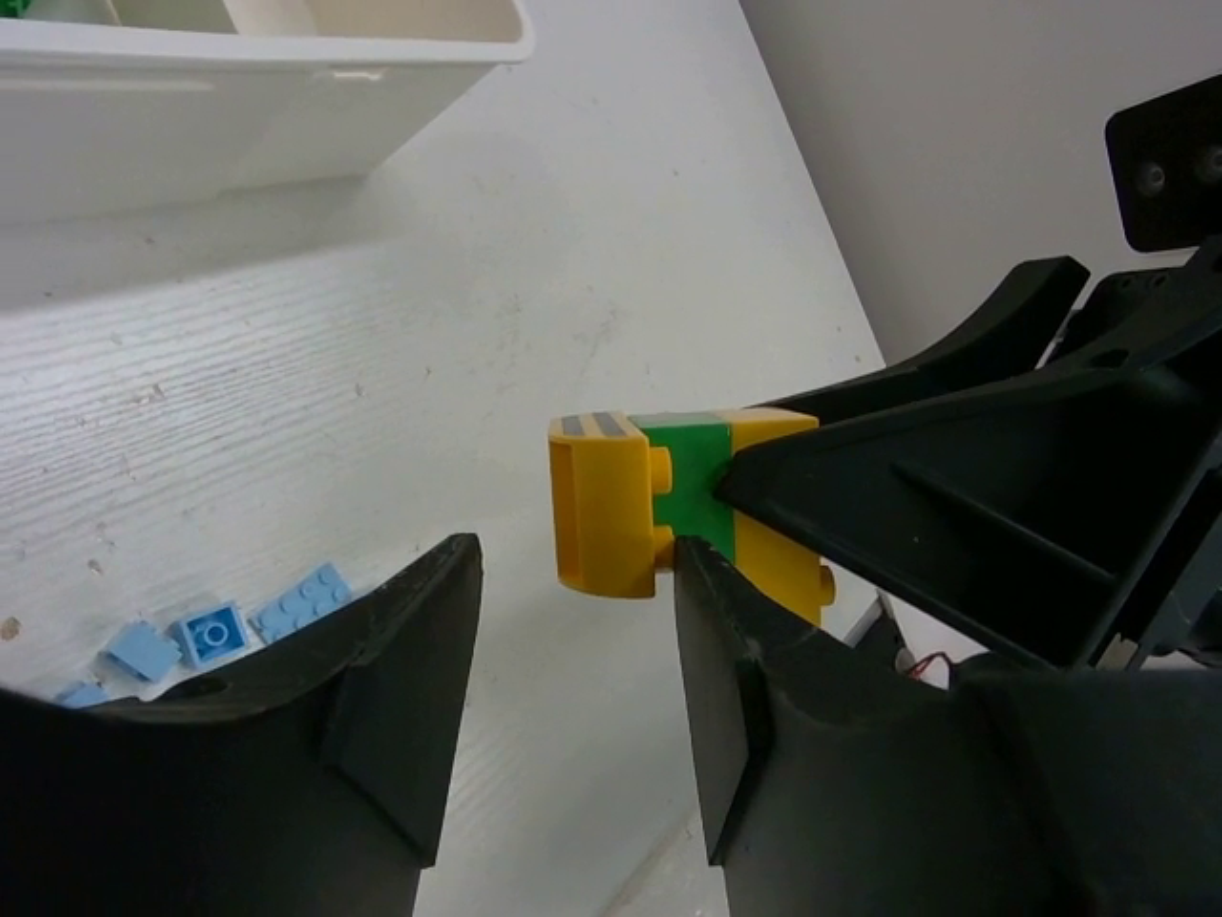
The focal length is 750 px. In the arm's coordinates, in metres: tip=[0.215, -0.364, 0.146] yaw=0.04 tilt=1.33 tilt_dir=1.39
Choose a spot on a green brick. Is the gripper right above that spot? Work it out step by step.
Green brick: pixel (697, 438)
Going straight down, the gripper lands at: (585, 550)
Error right in the picture ≈ 0.016 m
Error up in the picture ≈ 0.023 m
Picture right, in the arm's axes = (cos(yaw), sin(yaw)) = (cos(0.04), sin(0.04)) = (0.999, 0.040)
Picture up, in the arm's axes = (-sin(yaw), cos(yaw)) = (-0.040, 0.999)
Move = error right × picture right + error up × picture up = 0.016 × (0.999, 0.040) + 0.023 × (-0.040, 0.999) = (0.015, 0.024) m
Target = tip + move = (0.215, -0.364) + (0.015, 0.024) = (0.230, -0.340) m
Distance to move = √(0.015² + 0.024²) = 0.028 m
Lined up (within 0.02 m)? 0.028 ≥ 0.02, so no
